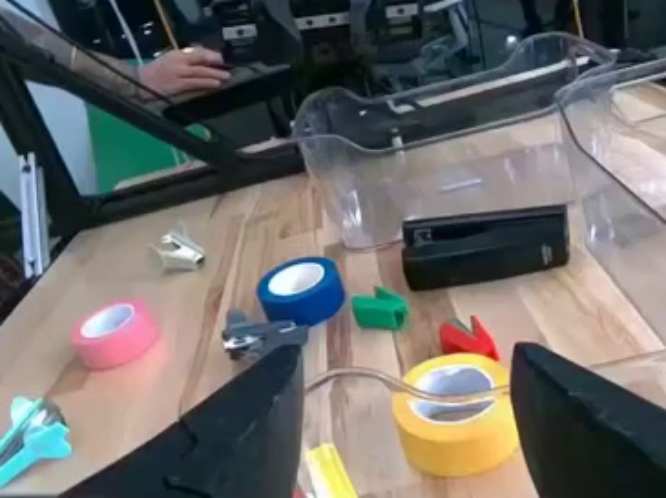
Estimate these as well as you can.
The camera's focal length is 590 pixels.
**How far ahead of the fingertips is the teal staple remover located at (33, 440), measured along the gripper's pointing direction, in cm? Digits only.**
20.0

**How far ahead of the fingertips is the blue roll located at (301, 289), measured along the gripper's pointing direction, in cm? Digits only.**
31.0

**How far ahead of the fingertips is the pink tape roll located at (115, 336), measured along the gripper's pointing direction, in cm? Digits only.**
29.0

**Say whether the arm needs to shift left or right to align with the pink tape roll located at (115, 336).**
left

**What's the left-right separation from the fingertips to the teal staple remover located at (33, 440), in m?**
left by 0.209

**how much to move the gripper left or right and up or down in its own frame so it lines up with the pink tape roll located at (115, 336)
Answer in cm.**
left by 19.0 / down by 14.4

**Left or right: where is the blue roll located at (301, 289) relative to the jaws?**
left

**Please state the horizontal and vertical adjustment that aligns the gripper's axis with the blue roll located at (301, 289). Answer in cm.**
left by 5.4 / down by 11.4

